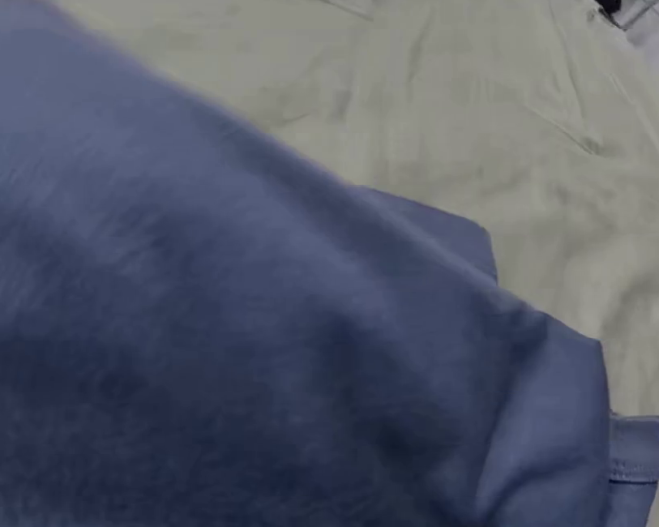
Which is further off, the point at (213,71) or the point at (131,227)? the point at (213,71)
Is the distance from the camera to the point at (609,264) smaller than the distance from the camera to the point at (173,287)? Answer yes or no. no
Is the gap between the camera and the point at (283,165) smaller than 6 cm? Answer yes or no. no
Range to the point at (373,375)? around 11.2 cm
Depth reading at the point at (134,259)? around 10.6 cm
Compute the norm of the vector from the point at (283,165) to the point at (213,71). around 6.8 cm
